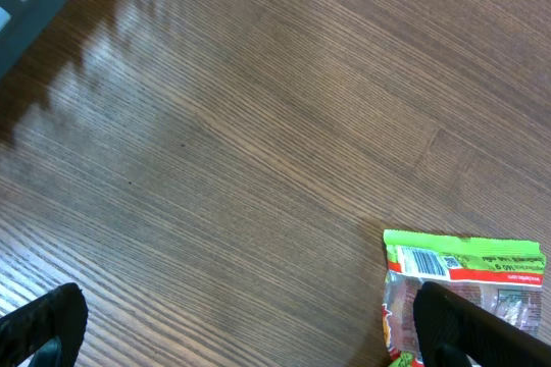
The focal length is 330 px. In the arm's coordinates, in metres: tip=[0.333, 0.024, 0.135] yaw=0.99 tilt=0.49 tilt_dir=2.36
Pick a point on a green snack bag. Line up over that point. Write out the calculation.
Green snack bag: pixel (488, 268)
Spot straight below the gripper: (229, 235)
Offset right in the picture ≈ 0.207 m
Offset up in the picture ≈ -0.028 m
Picture right, in the arm's axes = (cos(yaw), sin(yaw)) = (cos(0.99), sin(0.99)) = (0.549, 0.836)
Picture up, in the arm's axes = (-sin(yaw), cos(yaw)) = (-0.836, 0.549)
Move = offset right × picture right + offset up × picture up = 0.207 × (0.549, 0.836) + (-0.028) × (-0.836, 0.549) = (0.137, 0.158) m
Goal = tip + move = (0.333, 0.024) + (0.137, 0.158) = (0.470, 0.182) m
Length of the move = √(0.137² + 0.158²) = 0.209 m
Lined up before the move (within 0.02 m)? 0.209 ≥ 0.02, so no
